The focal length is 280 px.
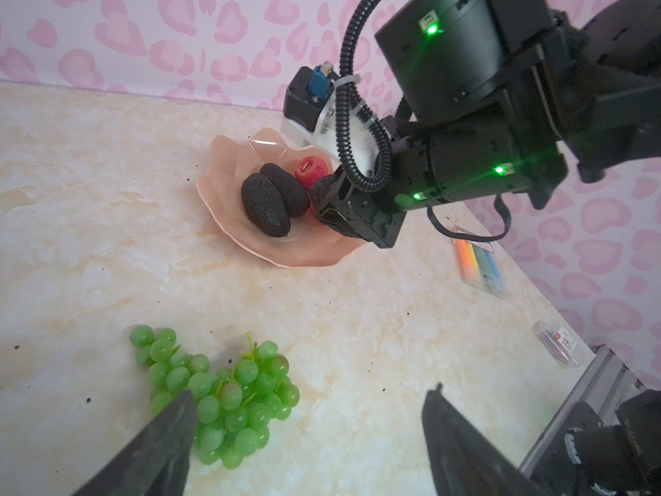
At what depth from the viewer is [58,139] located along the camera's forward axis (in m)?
0.34

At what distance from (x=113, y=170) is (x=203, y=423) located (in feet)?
1.08

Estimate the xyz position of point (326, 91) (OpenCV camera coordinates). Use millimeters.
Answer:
(-4, -112, 213)

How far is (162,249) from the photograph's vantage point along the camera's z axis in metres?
0.32

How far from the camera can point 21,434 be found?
0.19 metres

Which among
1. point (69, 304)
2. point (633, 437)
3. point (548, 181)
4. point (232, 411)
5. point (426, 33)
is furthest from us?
point (633, 437)

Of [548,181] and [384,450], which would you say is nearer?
[548,181]

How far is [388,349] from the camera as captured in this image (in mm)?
384

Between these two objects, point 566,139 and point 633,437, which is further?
point 633,437

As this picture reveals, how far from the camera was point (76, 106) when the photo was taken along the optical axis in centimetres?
38.4

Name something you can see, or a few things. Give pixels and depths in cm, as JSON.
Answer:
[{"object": "table", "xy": [49, 215], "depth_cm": 28.4}, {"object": "grapes", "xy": [225, 395], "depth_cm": 21.3}]

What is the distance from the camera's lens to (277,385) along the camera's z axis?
10.08 inches

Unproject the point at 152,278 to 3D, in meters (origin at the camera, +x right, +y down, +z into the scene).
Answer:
(-0.202, 0.032, 0.297)

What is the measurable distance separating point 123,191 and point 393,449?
1.433ft

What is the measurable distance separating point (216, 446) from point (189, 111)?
0.50 m

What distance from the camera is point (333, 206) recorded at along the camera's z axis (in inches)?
9.98

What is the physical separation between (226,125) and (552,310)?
2.464ft

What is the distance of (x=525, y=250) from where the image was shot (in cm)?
71.7
